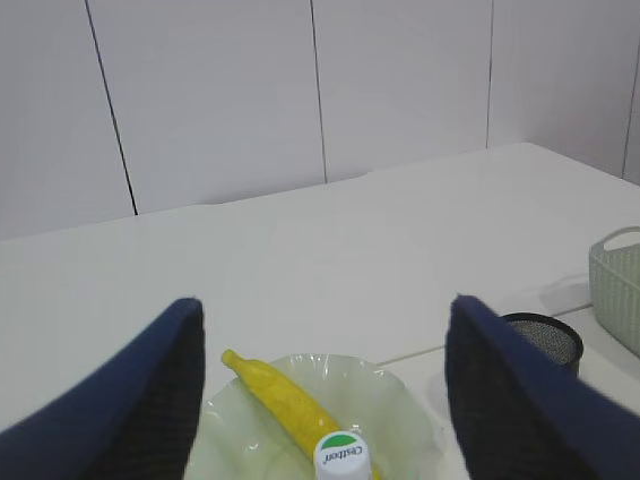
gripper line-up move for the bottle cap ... 0.5 in right, then 7.2 in down
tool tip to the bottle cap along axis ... 5.6 in
